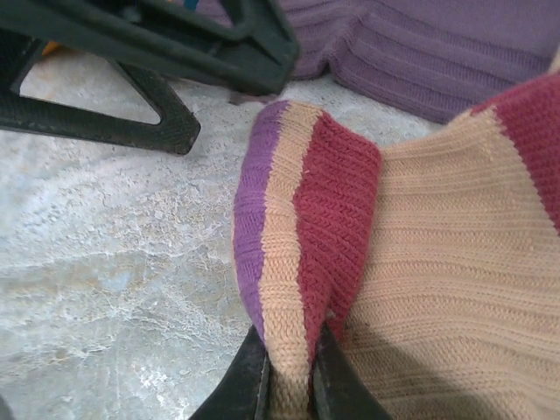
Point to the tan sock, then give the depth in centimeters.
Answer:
(455, 263), 9.9 centimeters

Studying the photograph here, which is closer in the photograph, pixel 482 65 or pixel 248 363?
pixel 248 363

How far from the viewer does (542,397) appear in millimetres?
82

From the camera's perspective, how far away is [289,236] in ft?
0.27

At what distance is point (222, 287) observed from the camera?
121 millimetres

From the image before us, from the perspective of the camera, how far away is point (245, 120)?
6.08 inches

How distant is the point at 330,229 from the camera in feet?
0.30

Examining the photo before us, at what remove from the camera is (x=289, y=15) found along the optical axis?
164 millimetres

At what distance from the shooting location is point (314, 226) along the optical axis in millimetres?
90

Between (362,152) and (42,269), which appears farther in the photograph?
(42,269)

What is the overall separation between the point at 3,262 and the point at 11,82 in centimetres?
8.6

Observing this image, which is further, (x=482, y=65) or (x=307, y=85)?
(x=307, y=85)

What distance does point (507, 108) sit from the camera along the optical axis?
9.3cm

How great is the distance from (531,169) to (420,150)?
31 mm

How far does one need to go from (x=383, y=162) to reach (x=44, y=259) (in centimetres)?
14.6

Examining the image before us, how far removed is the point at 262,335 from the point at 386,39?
128mm

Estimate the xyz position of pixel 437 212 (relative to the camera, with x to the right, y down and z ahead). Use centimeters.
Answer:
(4.8, 0.1, 10.7)

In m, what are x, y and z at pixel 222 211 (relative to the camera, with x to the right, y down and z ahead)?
(-0.024, 0.000, 0.135)
